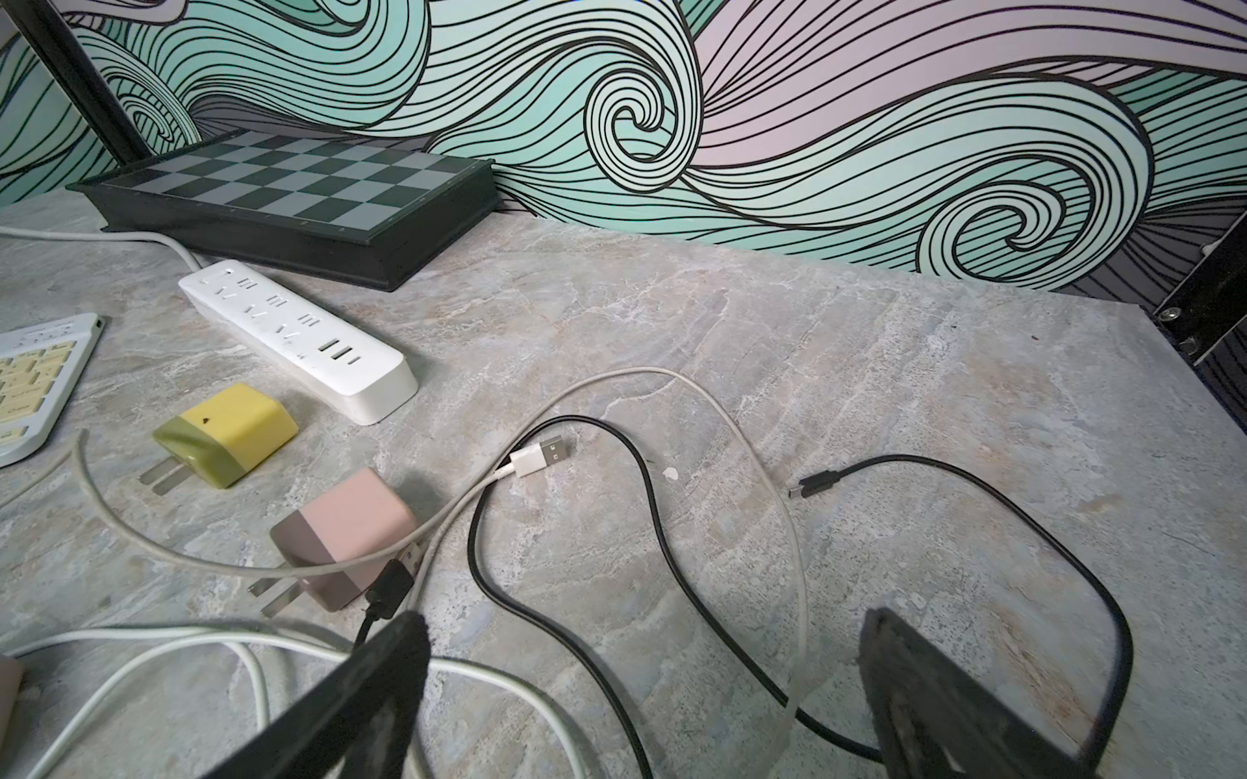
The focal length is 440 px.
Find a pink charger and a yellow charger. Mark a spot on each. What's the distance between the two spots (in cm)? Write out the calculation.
Pink charger: at (347, 533), depth ≈ 18.9 cm
Yellow charger: at (225, 432), depth ≈ 23.1 cm
Offset in the image plane ≈ 9.9 cm
Depth offset = 23.1 - 18.9 = 4.2 cm
Straight-line distance = √(offset in the image plane² + depth offset²) = √(9.9² + 4.2²) = 10.8 cm
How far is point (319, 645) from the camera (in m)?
0.18
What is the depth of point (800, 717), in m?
0.15
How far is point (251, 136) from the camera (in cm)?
50.9
